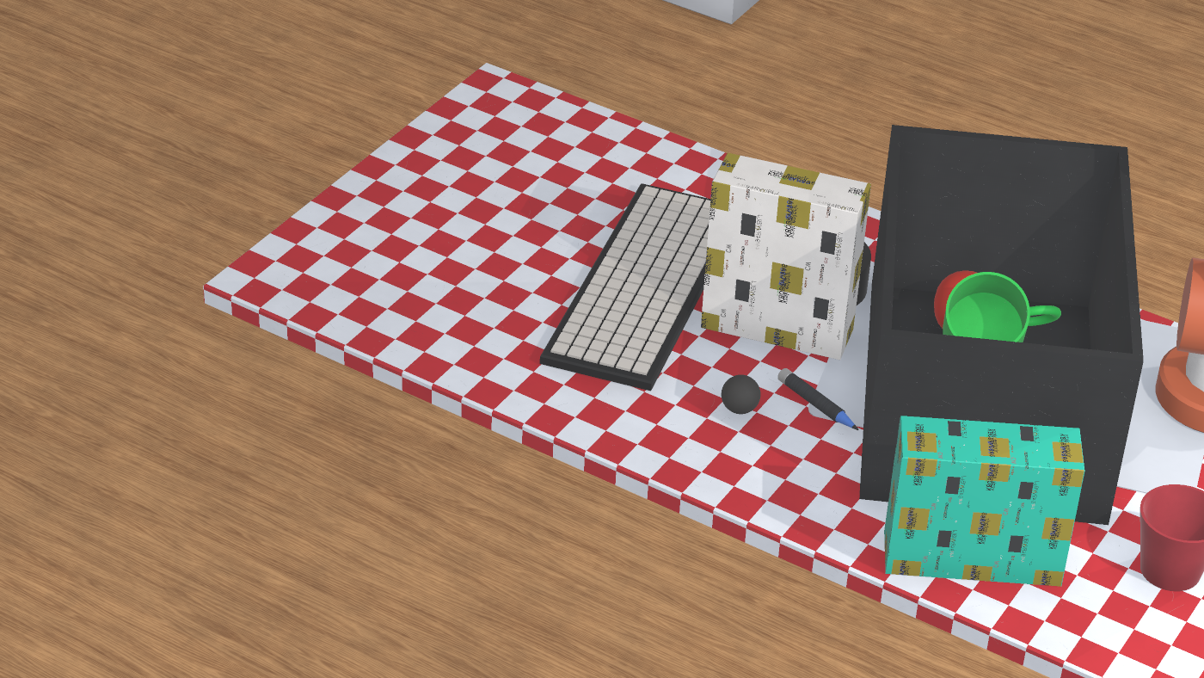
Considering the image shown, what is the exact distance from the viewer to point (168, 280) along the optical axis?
4026mm

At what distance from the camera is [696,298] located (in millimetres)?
2974

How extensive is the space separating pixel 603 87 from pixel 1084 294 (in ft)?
5.416

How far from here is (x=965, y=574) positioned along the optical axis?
2.637m

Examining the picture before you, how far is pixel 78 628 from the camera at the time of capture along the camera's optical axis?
3.431m

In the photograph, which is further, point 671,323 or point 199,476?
point 199,476

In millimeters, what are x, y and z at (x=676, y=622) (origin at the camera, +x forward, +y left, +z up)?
(3480, -99, -379)

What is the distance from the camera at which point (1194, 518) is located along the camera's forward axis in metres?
2.658

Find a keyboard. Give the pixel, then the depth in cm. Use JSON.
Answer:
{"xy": [636, 292], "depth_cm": 297.6}

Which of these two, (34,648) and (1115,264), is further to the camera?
(34,648)

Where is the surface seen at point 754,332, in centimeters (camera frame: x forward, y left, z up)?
(292.7, -17.2, 0.7)

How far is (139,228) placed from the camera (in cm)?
412.9

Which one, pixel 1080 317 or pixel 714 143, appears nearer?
pixel 1080 317

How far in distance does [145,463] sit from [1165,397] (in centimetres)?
152.2

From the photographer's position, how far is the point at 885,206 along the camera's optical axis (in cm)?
283.8

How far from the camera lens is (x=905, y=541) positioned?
8.580 feet

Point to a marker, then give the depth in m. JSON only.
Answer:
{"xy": [814, 397], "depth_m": 2.837}

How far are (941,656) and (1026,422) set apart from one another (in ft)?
2.868

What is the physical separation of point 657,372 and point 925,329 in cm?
32.3
